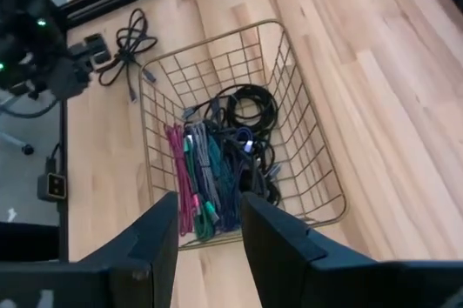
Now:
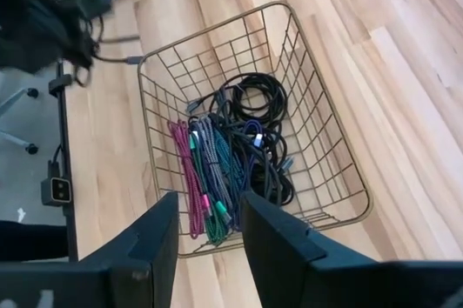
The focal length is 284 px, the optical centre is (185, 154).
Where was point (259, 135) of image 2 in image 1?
[250, 142]
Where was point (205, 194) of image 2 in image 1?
[196, 194]
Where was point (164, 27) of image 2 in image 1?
[165, 35]
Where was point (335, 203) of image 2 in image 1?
[317, 208]
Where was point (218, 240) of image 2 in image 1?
[205, 238]
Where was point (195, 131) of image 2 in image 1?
[189, 136]
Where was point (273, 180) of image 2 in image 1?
[260, 185]
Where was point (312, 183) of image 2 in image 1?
[298, 190]
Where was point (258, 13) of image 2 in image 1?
[254, 29]
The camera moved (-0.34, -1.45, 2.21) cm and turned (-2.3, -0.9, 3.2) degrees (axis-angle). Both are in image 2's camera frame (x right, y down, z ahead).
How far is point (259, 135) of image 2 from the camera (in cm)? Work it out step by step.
In image 1: (250, 142)
Lens distortion: small
Corrected for the turn = (250, 142) rotated by (2.3, 0.9, -3.2) degrees = (254, 127)
Disparity in y = 127 − 135 = -8 px, too small to triangulate
Depth by eye ≈ 40.6 cm
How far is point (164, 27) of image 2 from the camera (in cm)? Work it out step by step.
In image 1: (165, 35)
Lens distortion: small
Corrected for the turn = (165, 35) rotated by (2.3, 0.9, -3.2) degrees = (162, 23)
Disparity in y = 23 − 27 = -4 px, too small to triangulate
Depth by eye ≈ 57.8 cm
